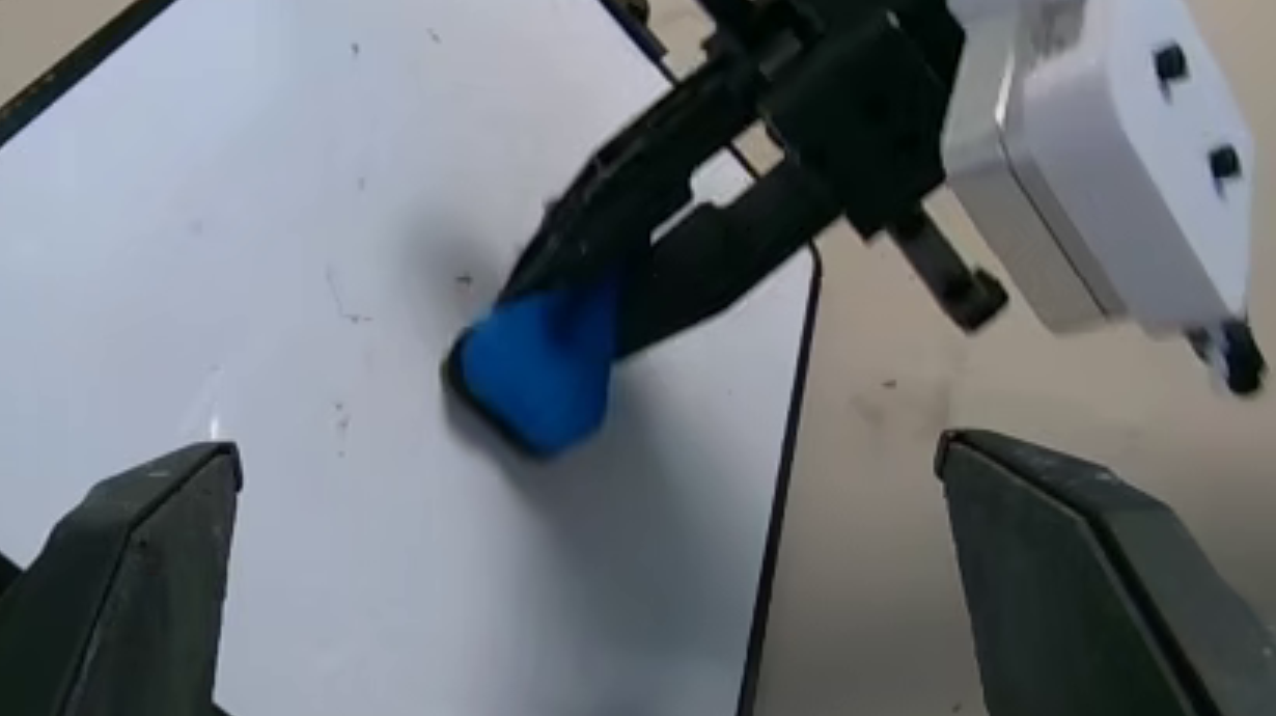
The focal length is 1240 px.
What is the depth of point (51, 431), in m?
0.08
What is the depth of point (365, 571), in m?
0.09
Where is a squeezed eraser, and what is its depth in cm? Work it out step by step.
Pixel: (536, 362)
Opposite edges: (524, 297), (567, 450)
Size in pixels = √((567 − 524)² + (450 − 297)²) = 159 px
Actual size ≈ 1.4 cm
Depth = focal length × actual size ÷ size in pixels = 1240 × 1.4 ÷ 159 = 10.9 cm
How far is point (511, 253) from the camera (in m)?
0.12
